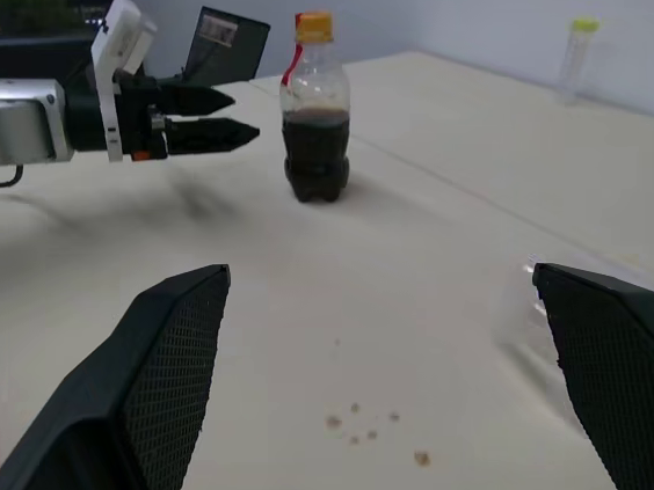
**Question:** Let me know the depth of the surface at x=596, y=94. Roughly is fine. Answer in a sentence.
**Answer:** The surface at x=596, y=94 sits about 64 cm away.

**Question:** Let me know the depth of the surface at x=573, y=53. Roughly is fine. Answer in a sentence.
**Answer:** The surface at x=573, y=53 sits about 60 cm away.

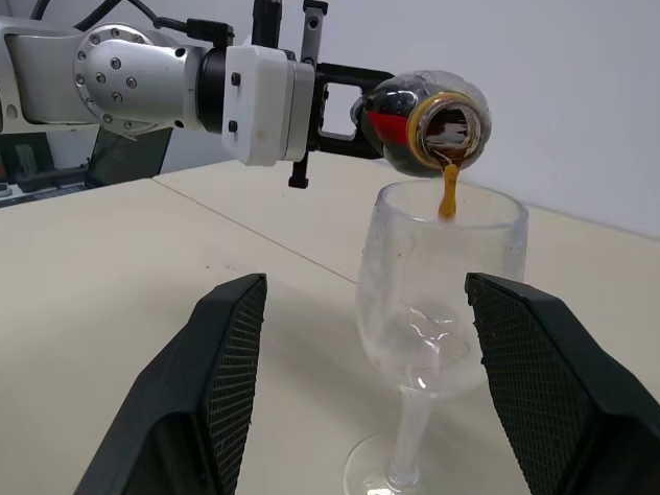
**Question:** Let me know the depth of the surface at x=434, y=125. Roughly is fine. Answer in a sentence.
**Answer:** The surface at x=434, y=125 sits about 17 cm away.

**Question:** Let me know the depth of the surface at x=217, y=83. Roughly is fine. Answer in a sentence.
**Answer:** The surface at x=217, y=83 sits about 22 cm away.

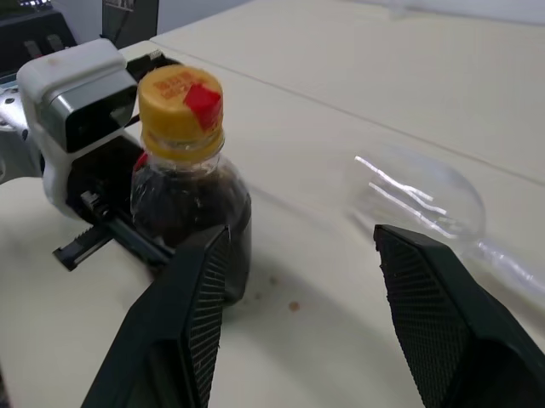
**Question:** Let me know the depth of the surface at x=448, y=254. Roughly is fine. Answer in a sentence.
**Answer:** The surface at x=448, y=254 sits about 7 cm away.

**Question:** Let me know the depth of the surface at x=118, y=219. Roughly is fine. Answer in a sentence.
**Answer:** The surface at x=118, y=219 sits about 19 cm away.

